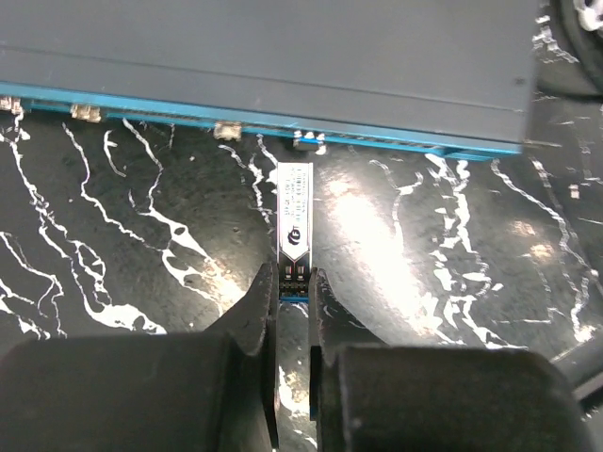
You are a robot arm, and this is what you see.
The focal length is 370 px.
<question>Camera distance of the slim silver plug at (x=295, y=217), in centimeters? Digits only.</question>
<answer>13.5</answer>
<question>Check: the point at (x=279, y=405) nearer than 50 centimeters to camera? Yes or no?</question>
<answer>yes</answer>
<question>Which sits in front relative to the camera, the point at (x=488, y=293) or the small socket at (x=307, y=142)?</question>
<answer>small socket at (x=307, y=142)</answer>
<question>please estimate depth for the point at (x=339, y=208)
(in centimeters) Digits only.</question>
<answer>22.4</answer>
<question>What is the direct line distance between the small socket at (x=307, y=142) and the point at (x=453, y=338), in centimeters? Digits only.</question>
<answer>15.5</answer>
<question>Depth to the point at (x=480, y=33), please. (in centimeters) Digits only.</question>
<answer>17.7</answer>
